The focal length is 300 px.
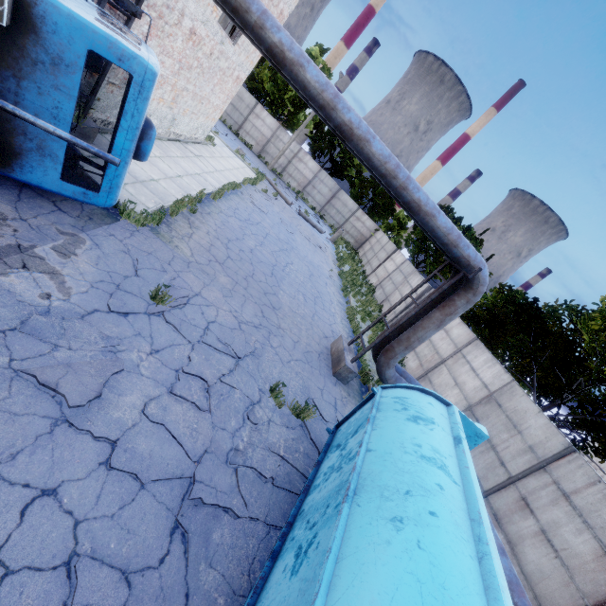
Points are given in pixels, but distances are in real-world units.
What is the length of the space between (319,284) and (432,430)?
11.3m

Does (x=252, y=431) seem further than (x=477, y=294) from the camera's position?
No

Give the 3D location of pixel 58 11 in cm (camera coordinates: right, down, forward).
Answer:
(-335, -399, 415)

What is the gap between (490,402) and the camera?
1099cm

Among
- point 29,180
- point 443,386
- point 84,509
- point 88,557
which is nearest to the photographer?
point 88,557

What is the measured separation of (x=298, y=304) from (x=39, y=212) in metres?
7.80

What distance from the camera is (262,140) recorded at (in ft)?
102

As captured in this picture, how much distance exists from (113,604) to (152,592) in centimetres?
41

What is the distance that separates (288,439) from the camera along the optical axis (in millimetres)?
6137

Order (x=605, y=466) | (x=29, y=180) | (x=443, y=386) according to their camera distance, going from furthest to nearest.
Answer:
(x=605, y=466) > (x=443, y=386) > (x=29, y=180)

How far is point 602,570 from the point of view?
6.61 m

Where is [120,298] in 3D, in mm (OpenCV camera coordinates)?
(-3285, -77, 5461)

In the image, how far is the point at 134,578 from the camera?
3141 mm

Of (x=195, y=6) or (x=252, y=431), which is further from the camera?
(x=195, y=6)

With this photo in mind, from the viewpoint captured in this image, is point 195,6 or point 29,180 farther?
point 195,6

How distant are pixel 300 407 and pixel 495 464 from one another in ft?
23.5

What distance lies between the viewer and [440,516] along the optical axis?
3.04 m

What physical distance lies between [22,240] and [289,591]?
20.1ft

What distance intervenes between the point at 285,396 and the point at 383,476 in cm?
377

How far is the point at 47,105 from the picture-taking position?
4.76 metres

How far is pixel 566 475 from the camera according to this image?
26.5 ft

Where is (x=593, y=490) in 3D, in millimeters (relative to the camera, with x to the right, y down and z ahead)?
(7184, 4629, 7500)

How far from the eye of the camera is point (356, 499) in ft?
10.5
